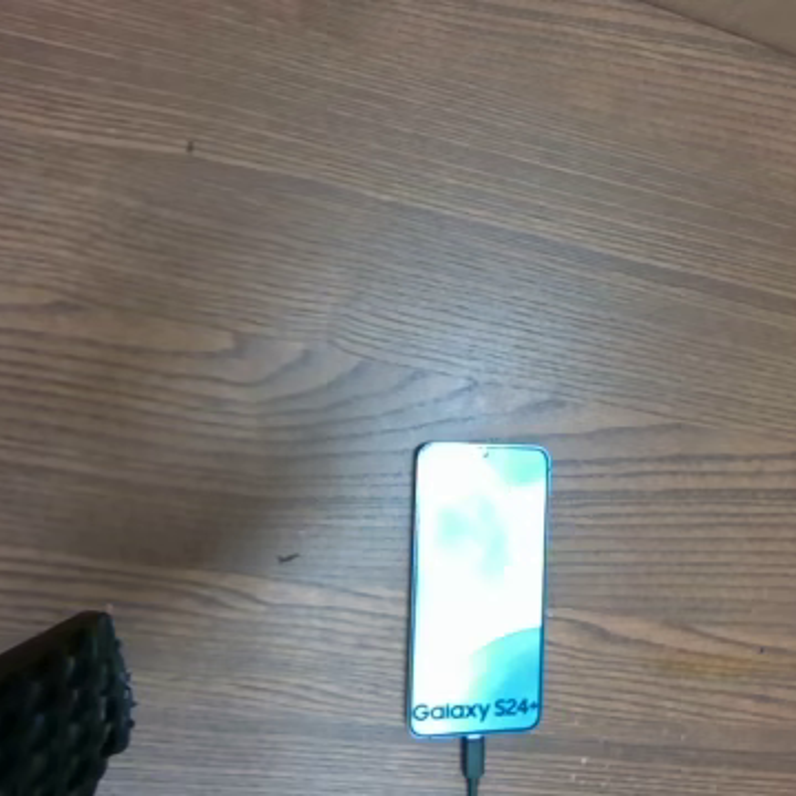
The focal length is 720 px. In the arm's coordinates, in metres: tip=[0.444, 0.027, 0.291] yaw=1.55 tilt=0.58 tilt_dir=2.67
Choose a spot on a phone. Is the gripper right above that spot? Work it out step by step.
Phone: pixel (480, 483)
Spot straight below the gripper: (312, 495)
Error right in the image ≈ 0.090 m
Error up in the image ≈ 0.006 m
Image right, in the arm's axes = (cos(yaw), sin(yaw)) = (cos(1.55), sin(1.55)) = (0.021, 1.000)
Image up, in the arm's axes = (-sin(yaw), cos(yaw)) = (-1.000, 0.021)
Move = error right · image right + error up · image up = 0.090 · (0.021, 1.000) + 0.006 · (-1.000, 0.021) = (-0.004, 0.090) m
Target = tip + move = (0.444, 0.027) + (-0.004, 0.090) = (0.440, 0.117) m
Length of the move = √((-0.004)² + 0.090²) = 0.090 m
Lined up (within 0.02 m)? 0.090 ≥ 0.02, so no
